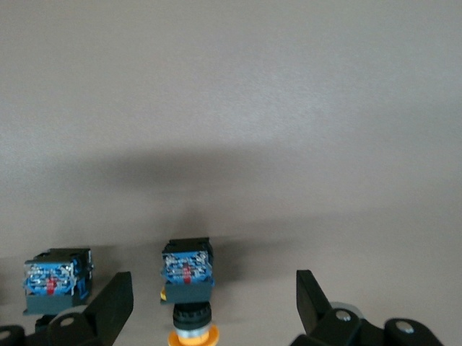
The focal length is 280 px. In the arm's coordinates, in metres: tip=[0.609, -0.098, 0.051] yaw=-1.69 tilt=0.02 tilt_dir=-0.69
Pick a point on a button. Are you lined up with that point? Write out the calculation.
Button: at (188, 274)
Where the gripper would land: (217, 239)
Error right in the image: about -0.021 m
Error up in the image: about -0.017 m
Image right, in the arm's axes = (cos(yaw), sin(yaw)) = (cos(-1.69), sin(-1.69)) = (-0.119, -0.993)
Image up, in the arm's axes = (-sin(yaw), cos(yaw)) = (0.993, -0.119)
Move = error right * image right + error up * image up = -0.021 * (-0.119, -0.993) + (-0.017) * (0.993, -0.119) = (-0.014, 0.023) m
Target = tip + move = (0.609, -0.098) + (-0.014, 0.023) = (0.595, -0.075) m
Length of the move = sqrt((-0.014)^2 + 0.023^2) = 0.027 m
Lined up (within 0.02 m)? 0.027 >= 0.02, so no
